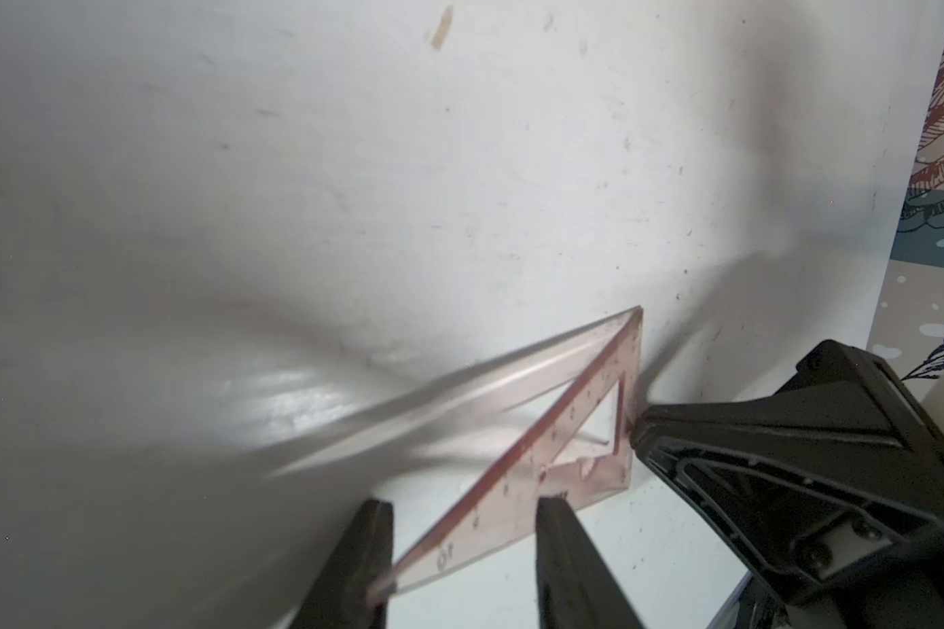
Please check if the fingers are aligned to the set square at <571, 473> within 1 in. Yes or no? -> no
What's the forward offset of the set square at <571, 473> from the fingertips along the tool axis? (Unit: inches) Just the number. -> 1.5
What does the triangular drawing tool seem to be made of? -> It seems to be made of translucent plastic.
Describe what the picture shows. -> A pinkish see-through triangular ruler is tilted up on a scuffed white surface, with dark gripper fingers at the bottom, another black gripper-like part at the right and a patterned fabric or sheet at the right edge.
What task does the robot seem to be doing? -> It seems to be handling a triangular ruler on a white surface.
